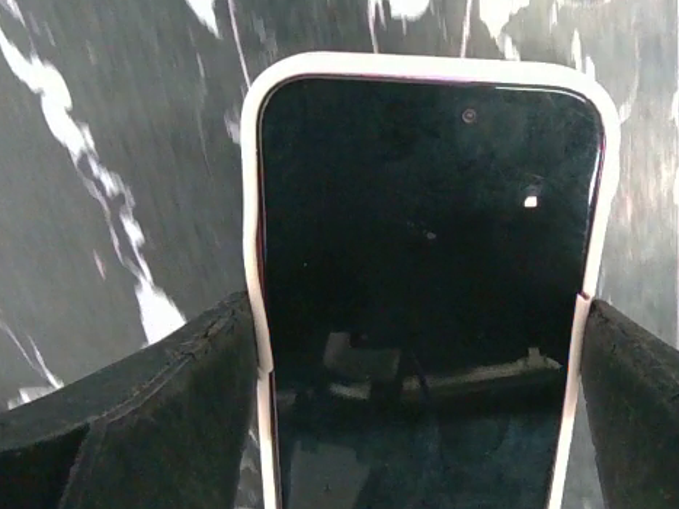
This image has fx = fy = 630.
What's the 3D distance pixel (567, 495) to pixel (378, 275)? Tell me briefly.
Looks like 9.1 centimetres.
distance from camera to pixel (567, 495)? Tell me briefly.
17.0 centimetres from the camera.
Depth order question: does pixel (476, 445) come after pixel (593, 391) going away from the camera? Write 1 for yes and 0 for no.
1
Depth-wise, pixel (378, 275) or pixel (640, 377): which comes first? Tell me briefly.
Pixel (640, 377) is closer.
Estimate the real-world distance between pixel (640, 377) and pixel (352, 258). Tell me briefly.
Roughly 6.2 centimetres in a straight line.
